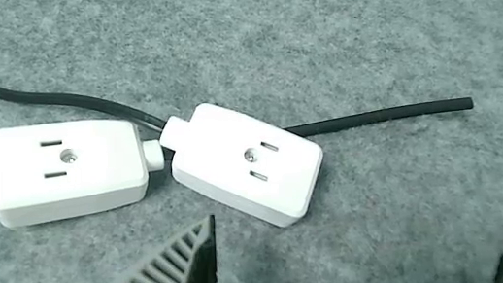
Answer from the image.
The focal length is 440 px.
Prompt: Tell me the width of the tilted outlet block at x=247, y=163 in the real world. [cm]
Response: 2.9 centimeters

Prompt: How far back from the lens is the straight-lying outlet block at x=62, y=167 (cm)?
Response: 13.1 centimeters

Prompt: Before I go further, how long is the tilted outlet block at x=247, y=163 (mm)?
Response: 52 millimeters

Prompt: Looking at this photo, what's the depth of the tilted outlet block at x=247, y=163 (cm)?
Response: 13.9 centimeters

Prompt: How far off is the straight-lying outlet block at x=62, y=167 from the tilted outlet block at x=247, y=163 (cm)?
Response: 5.5 centimeters

